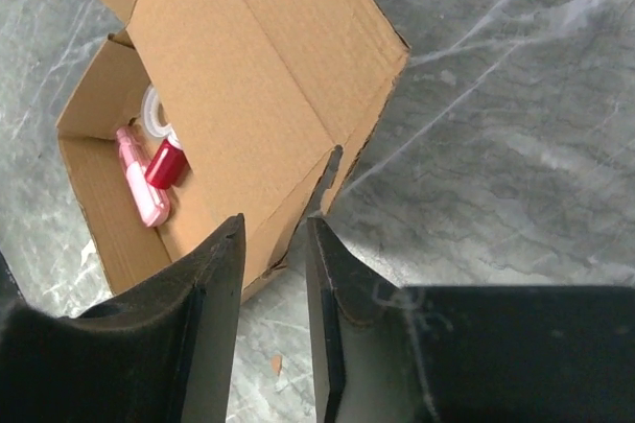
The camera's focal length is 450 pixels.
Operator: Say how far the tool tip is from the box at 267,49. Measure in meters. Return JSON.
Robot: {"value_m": 0.071}
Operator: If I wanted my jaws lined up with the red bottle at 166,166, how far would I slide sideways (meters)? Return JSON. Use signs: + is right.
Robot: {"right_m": -0.081}
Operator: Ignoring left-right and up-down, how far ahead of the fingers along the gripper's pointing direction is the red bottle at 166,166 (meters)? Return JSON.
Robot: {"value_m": 0.118}
